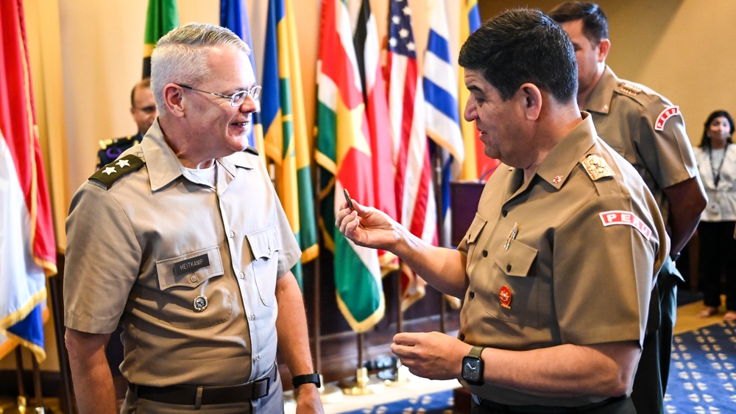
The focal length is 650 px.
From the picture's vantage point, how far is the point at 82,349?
1.42 m

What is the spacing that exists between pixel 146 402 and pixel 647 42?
22.0 feet

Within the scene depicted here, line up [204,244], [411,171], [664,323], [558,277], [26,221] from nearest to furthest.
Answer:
[558,277] < [204,244] < [664,323] < [26,221] < [411,171]

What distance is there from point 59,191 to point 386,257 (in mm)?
1877

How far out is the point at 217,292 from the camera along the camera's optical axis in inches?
59.3

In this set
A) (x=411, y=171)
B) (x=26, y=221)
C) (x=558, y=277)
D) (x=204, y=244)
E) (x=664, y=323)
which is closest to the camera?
(x=558, y=277)

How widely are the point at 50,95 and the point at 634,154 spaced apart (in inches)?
114

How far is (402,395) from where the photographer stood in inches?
152

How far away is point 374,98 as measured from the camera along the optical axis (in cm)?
400

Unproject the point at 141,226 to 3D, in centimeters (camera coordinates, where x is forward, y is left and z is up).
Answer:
(142, 49, -4)

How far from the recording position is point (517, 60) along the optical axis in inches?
50.4

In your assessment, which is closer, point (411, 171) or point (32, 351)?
point (32, 351)

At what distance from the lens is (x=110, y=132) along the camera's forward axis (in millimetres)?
3598

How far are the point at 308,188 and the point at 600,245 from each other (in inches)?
108

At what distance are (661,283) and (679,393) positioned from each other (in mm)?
2005

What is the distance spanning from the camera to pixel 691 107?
6574 mm

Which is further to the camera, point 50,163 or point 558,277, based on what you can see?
point 50,163

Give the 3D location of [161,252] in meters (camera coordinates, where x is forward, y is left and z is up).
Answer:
(1.44, 0.46, -0.10)

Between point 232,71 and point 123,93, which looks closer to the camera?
point 232,71

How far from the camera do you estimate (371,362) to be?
425cm

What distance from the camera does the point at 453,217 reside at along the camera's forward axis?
3.17 metres

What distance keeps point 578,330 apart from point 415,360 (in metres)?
0.32

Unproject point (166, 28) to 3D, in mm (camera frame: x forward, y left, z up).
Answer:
(3426, 1057, 937)
